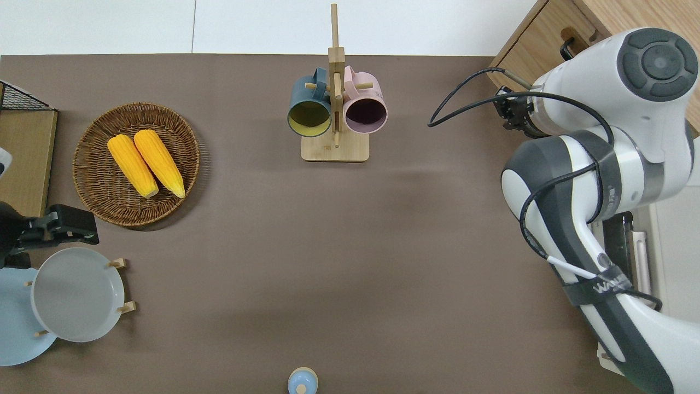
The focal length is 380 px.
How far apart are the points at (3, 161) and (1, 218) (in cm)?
6.6
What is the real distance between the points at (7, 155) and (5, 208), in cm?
7.0
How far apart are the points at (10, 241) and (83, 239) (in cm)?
9.7
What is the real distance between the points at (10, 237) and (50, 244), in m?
0.058
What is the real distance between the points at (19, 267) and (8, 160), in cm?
20.8
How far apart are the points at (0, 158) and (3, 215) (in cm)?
7.0
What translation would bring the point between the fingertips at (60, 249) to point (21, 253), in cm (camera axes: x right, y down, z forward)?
-4.2, 0.3, -1.3
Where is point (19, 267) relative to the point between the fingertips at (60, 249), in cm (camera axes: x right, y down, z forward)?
-3.5, 2.0, -2.3
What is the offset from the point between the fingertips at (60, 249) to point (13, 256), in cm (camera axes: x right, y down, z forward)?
-4.0, 0.5, -2.7
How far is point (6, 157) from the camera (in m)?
0.356
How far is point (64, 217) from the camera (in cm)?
42.8
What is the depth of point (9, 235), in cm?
38.7
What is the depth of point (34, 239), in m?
0.430
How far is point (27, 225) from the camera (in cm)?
41.1
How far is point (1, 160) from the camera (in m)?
0.352
